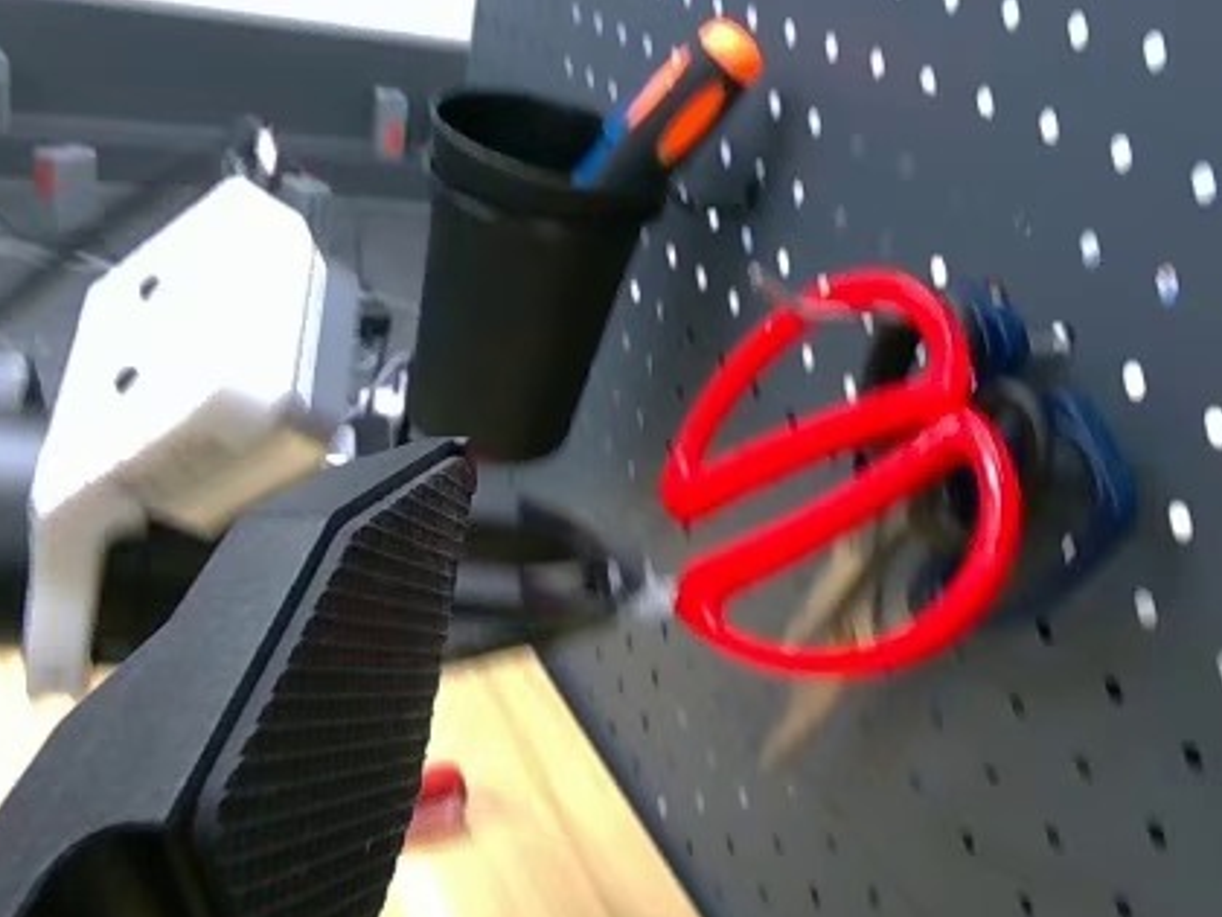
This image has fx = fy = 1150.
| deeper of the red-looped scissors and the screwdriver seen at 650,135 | screwdriver |
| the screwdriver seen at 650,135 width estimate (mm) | 24 |
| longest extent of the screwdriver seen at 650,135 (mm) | 64 |
